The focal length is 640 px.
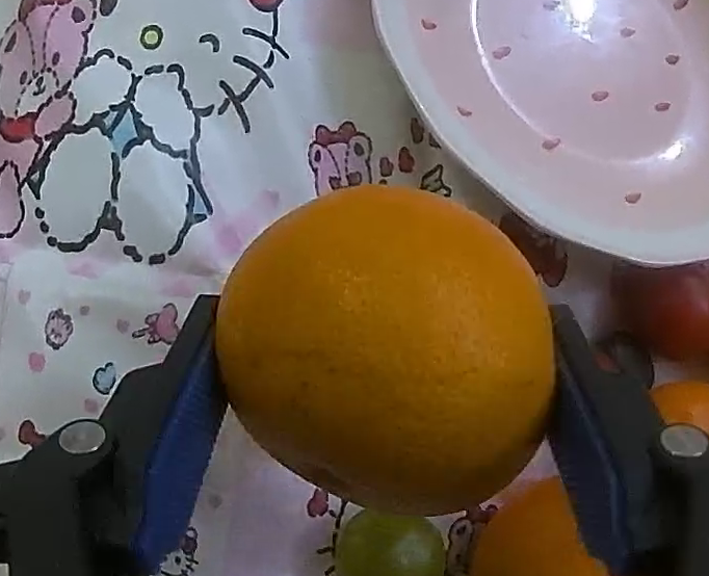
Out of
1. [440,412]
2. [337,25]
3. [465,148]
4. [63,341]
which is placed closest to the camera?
[440,412]

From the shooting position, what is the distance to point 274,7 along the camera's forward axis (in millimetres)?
195

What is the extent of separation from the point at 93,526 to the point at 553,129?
20.4cm

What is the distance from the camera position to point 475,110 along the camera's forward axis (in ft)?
0.69

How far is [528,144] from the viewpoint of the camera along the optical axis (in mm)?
217

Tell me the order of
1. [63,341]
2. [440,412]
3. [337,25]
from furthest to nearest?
[337,25] → [63,341] → [440,412]

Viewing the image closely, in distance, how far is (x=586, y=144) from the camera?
22.4cm

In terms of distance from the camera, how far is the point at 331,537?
0.18 meters

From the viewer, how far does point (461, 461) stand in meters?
0.09

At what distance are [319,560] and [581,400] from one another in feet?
0.38

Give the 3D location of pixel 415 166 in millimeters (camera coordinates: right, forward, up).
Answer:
(20, 207, 40)

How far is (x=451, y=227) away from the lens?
95mm

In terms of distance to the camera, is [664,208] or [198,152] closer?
[198,152]

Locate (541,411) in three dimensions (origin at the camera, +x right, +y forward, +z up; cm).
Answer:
(2.8, 9.5, -2.0)

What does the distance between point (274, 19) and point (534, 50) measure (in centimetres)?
10.3

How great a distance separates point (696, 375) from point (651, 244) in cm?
6.1

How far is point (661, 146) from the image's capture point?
230 mm

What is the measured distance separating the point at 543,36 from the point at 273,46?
0.361 ft

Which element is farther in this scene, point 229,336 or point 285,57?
point 285,57

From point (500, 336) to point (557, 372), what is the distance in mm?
15

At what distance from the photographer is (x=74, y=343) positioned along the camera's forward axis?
16.3 cm

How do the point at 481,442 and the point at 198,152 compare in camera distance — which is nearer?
the point at 481,442

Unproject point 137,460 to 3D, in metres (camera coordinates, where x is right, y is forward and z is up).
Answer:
(-0.028, 0.078, -0.023)
